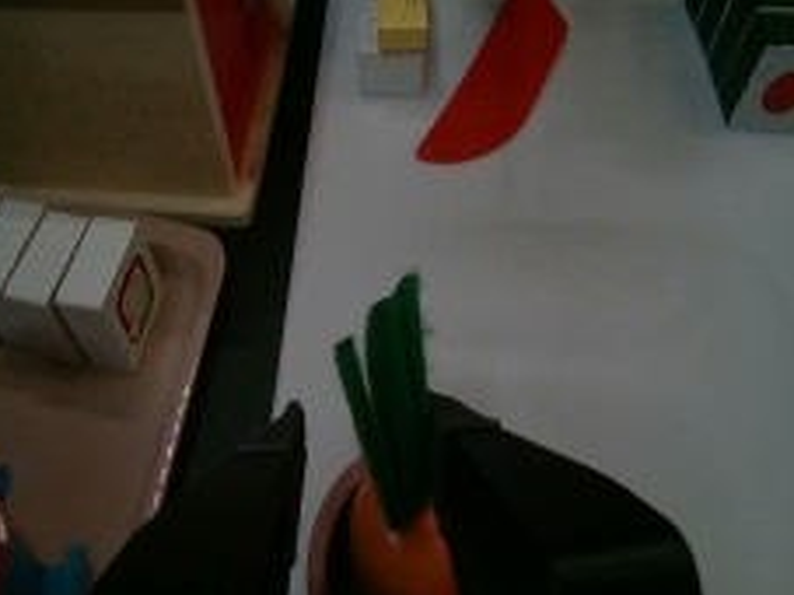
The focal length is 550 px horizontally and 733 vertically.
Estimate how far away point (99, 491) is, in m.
0.216
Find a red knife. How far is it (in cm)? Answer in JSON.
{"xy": [505, 82], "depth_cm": 30.2}
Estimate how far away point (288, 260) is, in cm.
26.3
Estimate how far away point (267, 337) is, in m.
0.244
